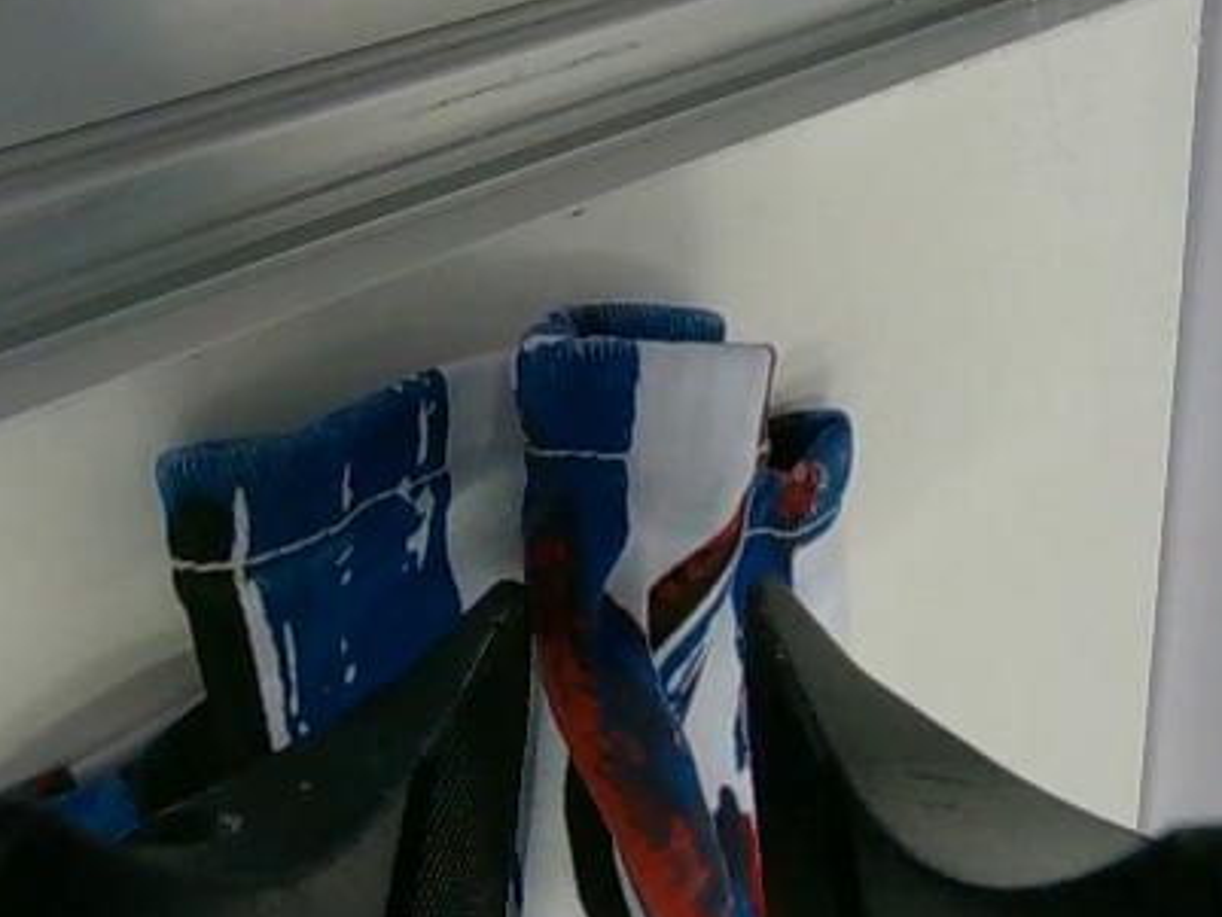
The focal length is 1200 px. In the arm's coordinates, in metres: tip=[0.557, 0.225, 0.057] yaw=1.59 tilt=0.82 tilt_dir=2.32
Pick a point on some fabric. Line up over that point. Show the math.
Fabric: at (604, 467)
Spot straight below the gripper: (601, 577)
Error right in the picture ≈ 0.001 m
Error up in the picture ≈ 0.014 m
Picture right, in the arm's axes = (cos(yaw), sin(yaw)) = (cos(1.59), sin(1.59)) = (-0.019, 1.000)
Picture up, in the arm's axes = (-sin(yaw), cos(yaw)) = (-1.000, -0.019)
Move = error right × picture right + error up × picture up = 0.001 × (-0.019, 1.000) + 0.014 × (-1.000, -0.019) = (-0.014, 0.001) m
Target = tip + move = (0.557, 0.225) + (-0.014, 0.001) = (0.543, 0.226) m
Distance to move = √((-0.014)² + 0.001²) = 0.014 m
Already lined up (within 0.02 m)? 0.014 < 0.02, so yes
